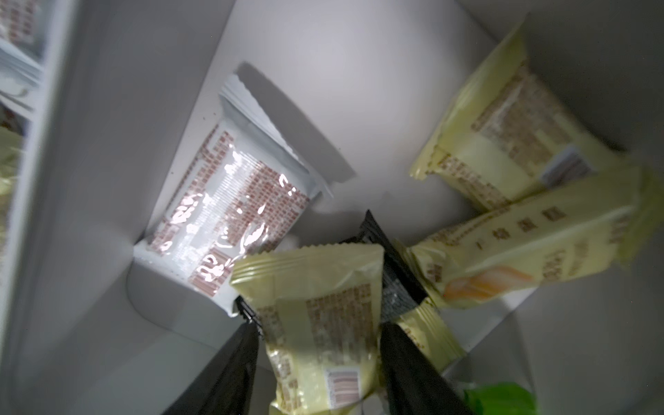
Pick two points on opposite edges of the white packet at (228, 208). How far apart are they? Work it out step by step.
Real size: about 6.4 cm
Opposite edges: (182, 281), (273, 139)
Size in pixels = sqrt((273 - 182)^2 + (281 - 139)^2) = 169 px
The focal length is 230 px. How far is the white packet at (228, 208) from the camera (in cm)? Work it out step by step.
Distance = focal length * real size / size in pixels = 230 * 6.4 / 169 = 8.7 cm
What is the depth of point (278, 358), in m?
0.082
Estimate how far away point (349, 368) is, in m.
0.086
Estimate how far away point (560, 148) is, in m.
0.081
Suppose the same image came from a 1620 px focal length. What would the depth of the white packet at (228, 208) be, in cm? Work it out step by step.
Distance = focal length * real size / size in pixels = 1620 * 6.4 / 169 = 61.3 cm
